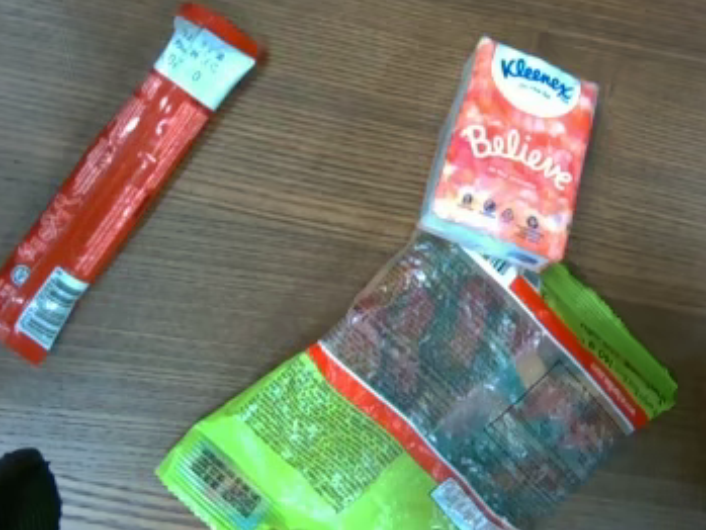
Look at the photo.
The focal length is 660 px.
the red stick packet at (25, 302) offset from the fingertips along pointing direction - 145 mm
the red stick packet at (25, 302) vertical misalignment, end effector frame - Down 55 mm
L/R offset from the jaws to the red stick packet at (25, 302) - Left 139 mm
